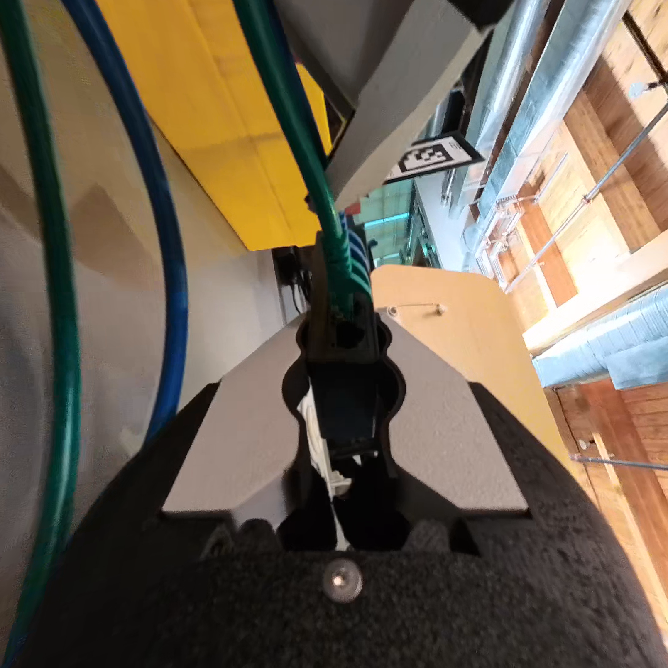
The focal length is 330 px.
Query: How far apart, point to point, are the switch located at <343, 343> and the green plug located at <342, 270>?
Result: 1.0 in
Query: Depth order question: does the switch located at <343, 343> come after the spot at <174, 453> going away from the camera?
Result: yes
Query: What is the distance between the camera and the spot at <200, 485>?
Result: 2.6 in
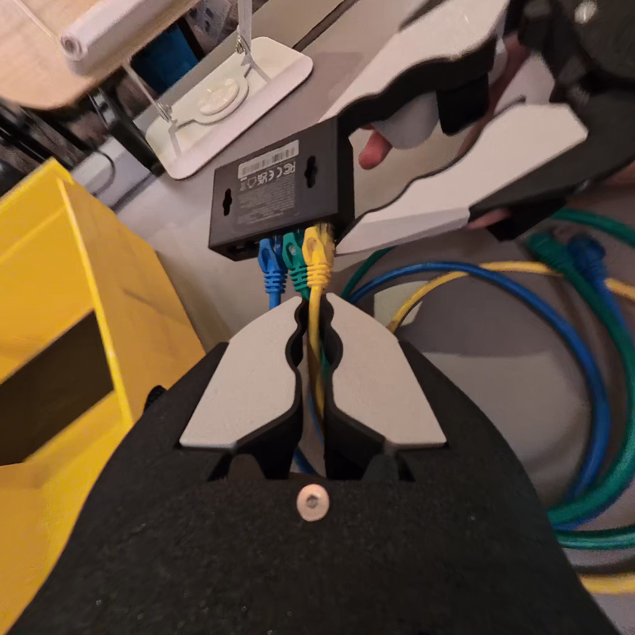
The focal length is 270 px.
Query: How far apart, point to point, are the black switch located at <281, 199> and the yellow bin located at <68, 292>?
Result: 10.9 in
Query: Depth order question: does the spot at <236, 444> come after the black switch located at <281, 199> going away from the camera?
Result: no
Query: What is the distance between the camera and the spot at <99, 616>?
Result: 1.5 in
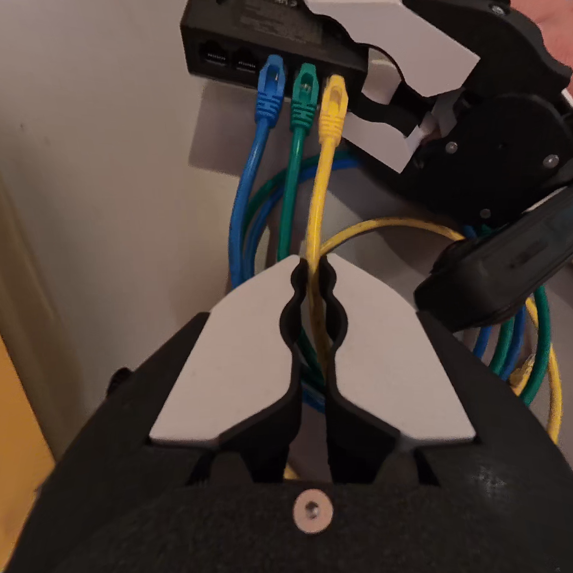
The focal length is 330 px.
Query: How far apart, point to point, are the blue plug located at <271, 87> and the grey table located at <96, 155>?
Result: 4.6 in
Query: Depth order question: does the grey table located at <96, 155> come after the blue plug located at <271, 87> going away from the camera?
Result: yes
Query: What is the distance between the camera and the black switch located at <265, 20>?
Result: 5.8 in
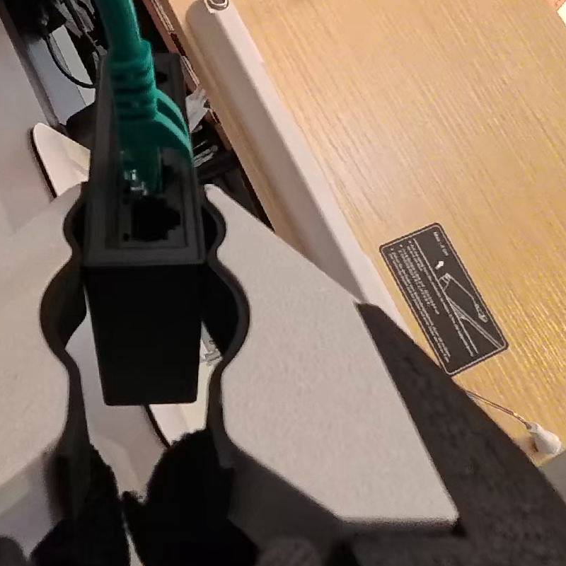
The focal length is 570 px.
Query: How far apart, point to point, are the small black switch located at <145, 319> and the spot at <30, 537>?
Result: 2.1 in
Query: Depth order question: does the small black switch located at <145, 319> come after the spot at <385, 532> going away from the camera?
Result: yes
Query: What is the distance between the camera and the spot at <69, 160>?
Result: 14.1 in
